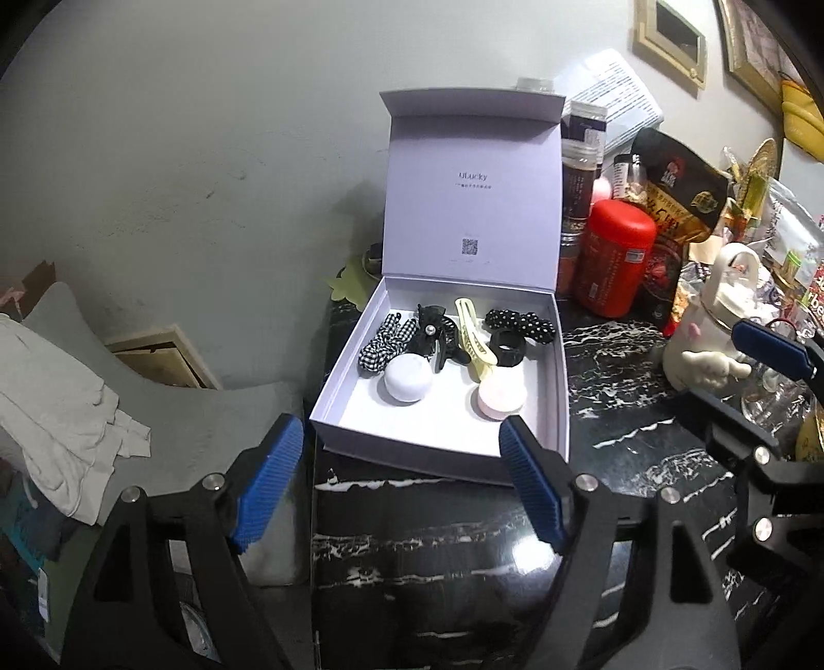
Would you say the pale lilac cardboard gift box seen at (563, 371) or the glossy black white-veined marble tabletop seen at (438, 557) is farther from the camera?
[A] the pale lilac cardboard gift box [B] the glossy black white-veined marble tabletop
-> [A] the pale lilac cardboard gift box
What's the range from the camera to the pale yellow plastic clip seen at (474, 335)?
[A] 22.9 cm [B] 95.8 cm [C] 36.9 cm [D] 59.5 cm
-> [C] 36.9 cm
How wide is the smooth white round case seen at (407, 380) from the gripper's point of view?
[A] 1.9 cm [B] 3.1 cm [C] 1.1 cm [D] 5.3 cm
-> [D] 5.3 cm
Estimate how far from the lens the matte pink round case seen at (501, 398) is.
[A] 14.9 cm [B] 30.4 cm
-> [B] 30.4 cm
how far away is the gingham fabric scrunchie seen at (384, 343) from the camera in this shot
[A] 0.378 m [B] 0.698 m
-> [A] 0.378 m
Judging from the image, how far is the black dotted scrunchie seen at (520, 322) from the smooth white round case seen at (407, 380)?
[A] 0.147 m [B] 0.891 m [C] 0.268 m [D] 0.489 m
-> [A] 0.147 m
